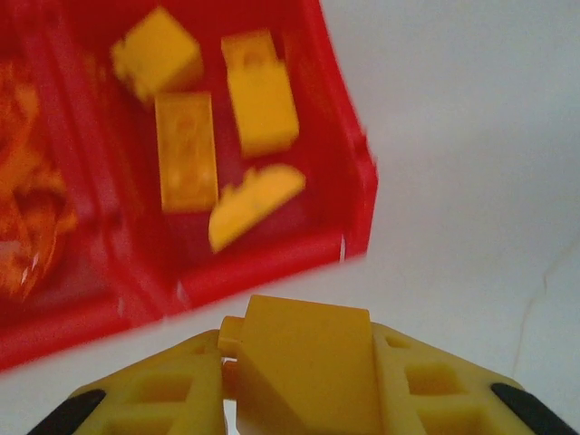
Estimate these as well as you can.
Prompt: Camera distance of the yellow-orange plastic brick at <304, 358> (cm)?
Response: 7.6 cm

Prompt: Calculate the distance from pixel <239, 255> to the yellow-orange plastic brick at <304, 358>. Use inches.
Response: 4.7 in

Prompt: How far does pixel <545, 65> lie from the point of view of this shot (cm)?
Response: 26.8 cm

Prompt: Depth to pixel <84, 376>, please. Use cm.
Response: 21.6 cm

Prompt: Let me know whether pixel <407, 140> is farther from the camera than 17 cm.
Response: yes

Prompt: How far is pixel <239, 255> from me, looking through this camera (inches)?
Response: 7.6 in

